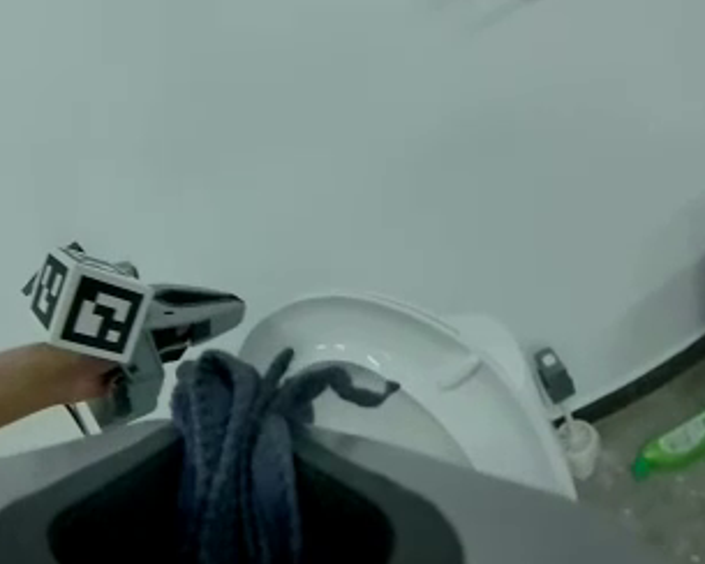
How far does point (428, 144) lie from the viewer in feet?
1.845

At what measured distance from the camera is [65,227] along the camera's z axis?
24.39 inches

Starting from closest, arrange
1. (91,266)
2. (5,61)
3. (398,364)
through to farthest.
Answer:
(91,266) < (398,364) < (5,61)

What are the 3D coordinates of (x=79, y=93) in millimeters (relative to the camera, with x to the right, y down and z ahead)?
(-508, -377, 478)

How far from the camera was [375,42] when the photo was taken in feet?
1.589

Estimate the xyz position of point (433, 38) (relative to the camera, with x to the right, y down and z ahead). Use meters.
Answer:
(0.146, -0.361, 0.484)

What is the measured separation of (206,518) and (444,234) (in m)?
0.609

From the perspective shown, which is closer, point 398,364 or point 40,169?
point 398,364

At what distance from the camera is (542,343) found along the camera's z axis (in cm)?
74.8

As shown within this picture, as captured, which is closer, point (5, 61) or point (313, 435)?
point (313, 435)

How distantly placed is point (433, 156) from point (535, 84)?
0.666 feet

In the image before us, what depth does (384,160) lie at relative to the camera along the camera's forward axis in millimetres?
574

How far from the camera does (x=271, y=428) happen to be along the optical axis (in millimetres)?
96

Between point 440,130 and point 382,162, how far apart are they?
106 mm

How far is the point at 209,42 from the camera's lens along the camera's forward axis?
1.523 ft

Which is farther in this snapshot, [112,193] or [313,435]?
[112,193]

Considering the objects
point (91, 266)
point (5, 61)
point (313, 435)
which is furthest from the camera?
point (5, 61)

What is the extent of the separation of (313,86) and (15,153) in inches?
28.13

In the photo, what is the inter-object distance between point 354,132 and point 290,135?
10.7 cm

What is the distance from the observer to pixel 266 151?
22.05 inches

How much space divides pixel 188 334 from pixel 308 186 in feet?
1.234

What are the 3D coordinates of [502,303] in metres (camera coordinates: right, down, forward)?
(0.293, 0.044, 0.705)

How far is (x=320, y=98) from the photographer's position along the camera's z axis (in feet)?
1.712
